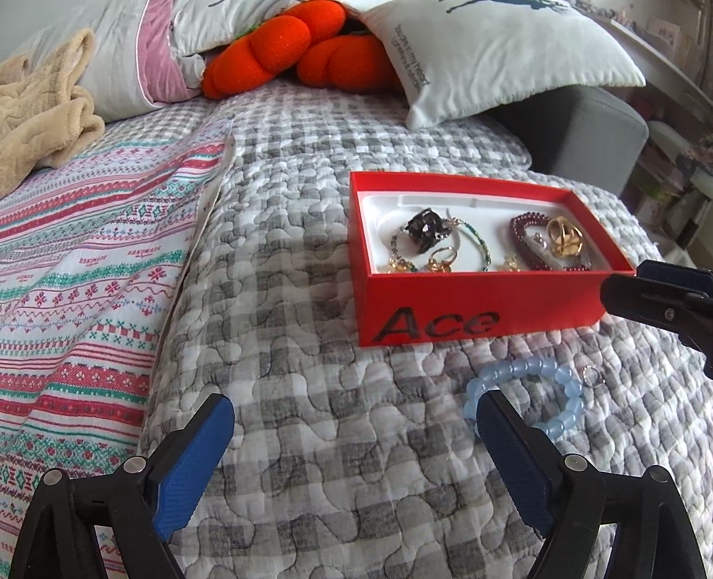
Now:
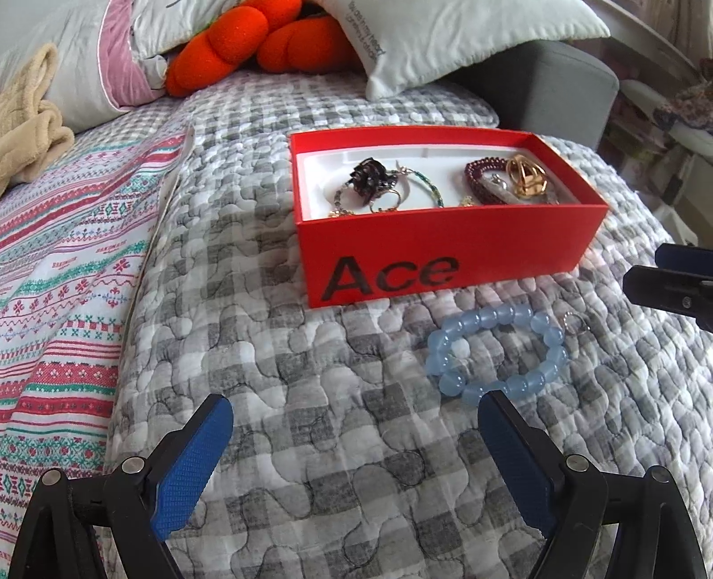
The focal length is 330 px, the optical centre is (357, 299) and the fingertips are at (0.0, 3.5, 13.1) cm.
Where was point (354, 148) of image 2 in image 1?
[409, 192]
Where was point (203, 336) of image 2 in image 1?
[254, 365]
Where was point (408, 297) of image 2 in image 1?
[450, 343]
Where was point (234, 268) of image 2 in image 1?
[284, 298]
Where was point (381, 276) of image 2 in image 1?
[430, 325]
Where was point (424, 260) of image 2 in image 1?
[471, 314]
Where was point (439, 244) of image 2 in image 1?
[487, 302]
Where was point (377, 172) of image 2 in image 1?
[434, 224]
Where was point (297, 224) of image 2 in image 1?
[368, 275]
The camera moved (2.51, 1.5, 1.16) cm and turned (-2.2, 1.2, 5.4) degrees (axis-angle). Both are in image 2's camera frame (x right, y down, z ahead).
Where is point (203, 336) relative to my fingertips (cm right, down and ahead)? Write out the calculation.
In image 1: (254, 365)
Lens distortion: too large to triangulate
Depth ≈ 16.1 cm
Right of the camera ≈ -8.2 cm
Down from the camera ≈ 2.0 cm
Offset = (right, down, depth) - fingertips = (-8.2, 2.0, 16.1) - (0.0, 3.5, 13.1) = (-8.2, -1.5, 3.0) cm
Would closing now pinch that exact spot? no
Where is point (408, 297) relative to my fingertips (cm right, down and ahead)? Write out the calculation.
In image 1: (450, 343)
Lens distortion: too large to triangulate
Depth ≈ 17.9 cm
Right of the camera = (x - centre x) · depth / focal length = (408 - 357) · 17.9 / 330 = 2.8 cm
Down from the camera = (y - centre y) · depth / focal length = (297 - 299) · 17.9 / 330 = -0.1 cm
Offset = (right, down, depth) - fingertips = (2.8, -0.1, 17.9) - (0.0, 3.5, 13.1) = (2.8, -3.6, 4.8) cm
Would closing now pinch that exact spot? no
